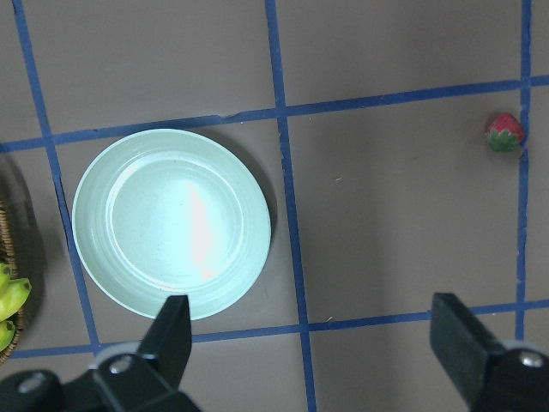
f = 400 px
Forward distance along the gripper's axis, fingertips to the plate @ column 170, row 212? Measure in mm.
256 mm
I'm aiming for the plate @ column 170, row 212: left or right from here?
left
